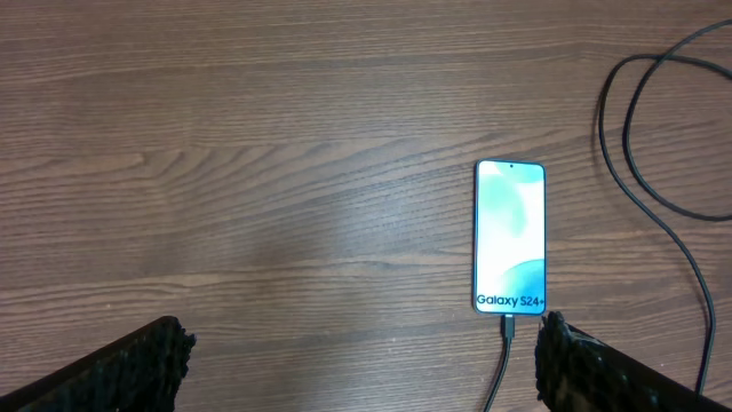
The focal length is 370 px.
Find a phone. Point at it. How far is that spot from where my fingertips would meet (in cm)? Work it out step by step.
Where the fingertips would meet: at (363, 338), depth: about 9.5 cm
Phone: at (509, 267), depth: about 37.9 cm
Forward = object depth - fingertip depth = 37.9 - 9.5 = 28.4 cm
Right of the fingertips: about 14.7 cm
Down from the fingertips: about 2.8 cm
Straight-line distance = sqrt(forward^2 + right^2 + down^2) = sqrt(28.4^2 + 14.7^2 + 2.8^2) = 32.1 cm
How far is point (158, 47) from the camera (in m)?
0.385
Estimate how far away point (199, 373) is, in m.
0.348
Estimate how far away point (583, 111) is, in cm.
41.7
